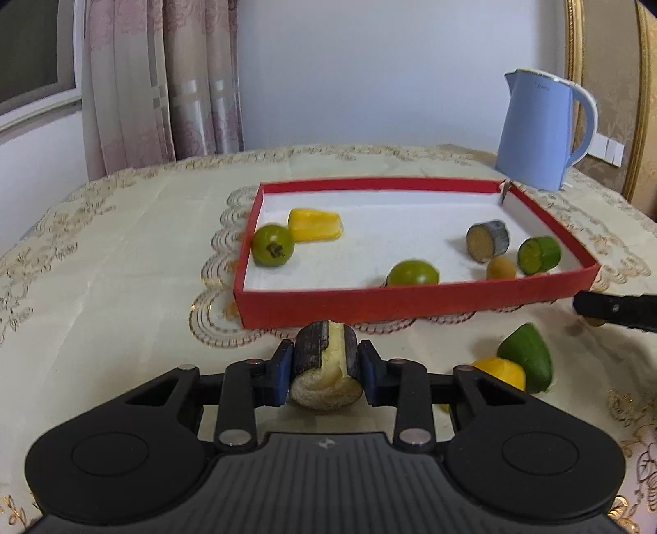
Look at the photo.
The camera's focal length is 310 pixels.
Input: Compute the norm of the vector from the blue kettle at (538, 131) to the embroidered tablecloth at (122, 267). Use cm. Roughly is fine.
Output: 66 centimeters.
Input: Who is nearer to the camera, point (466, 145) or point (537, 307)?
Output: Point (537, 307).
Input: Depth of the red tray at (410, 302) from the viewer? Use cm. Roughly is fine.
Output: 19 centimeters.
Input: How far is point (311, 437) away from the red tray at (410, 302)? Use cm. Roughly is fine.
Output: 14 centimeters.
Input: What is the distance between the camera and the embroidered tablecloth at (122, 267)? Use cm. Roughly is fine.
Output: 25 centimeters.
Input: Where along the depth axis is the small brown fruit at (500, 269), counting from the camera? Use cm. Roughly is fine.
Output: 22 centimeters.
Input: How far away from the viewer does point (565, 309) sit? Use cm. Roughly is fine.
Output: 21 centimeters.
Input: Tell me if the green wedge at (527, 360) is nearer to the camera than 20 centimeters.
Output: Yes.
